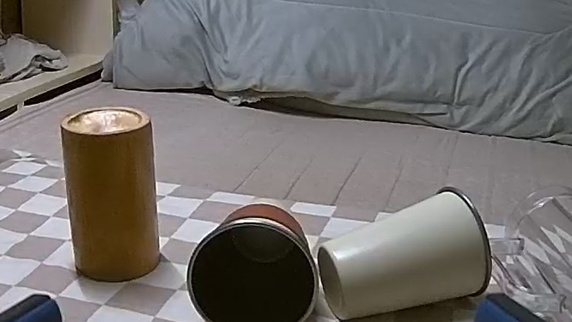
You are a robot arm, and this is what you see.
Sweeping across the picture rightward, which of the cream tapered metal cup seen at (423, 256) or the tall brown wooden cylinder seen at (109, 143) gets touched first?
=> The tall brown wooden cylinder
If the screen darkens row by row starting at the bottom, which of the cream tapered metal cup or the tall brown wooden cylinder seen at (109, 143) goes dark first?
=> The cream tapered metal cup
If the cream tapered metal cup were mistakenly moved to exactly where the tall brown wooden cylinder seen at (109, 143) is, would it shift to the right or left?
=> Left
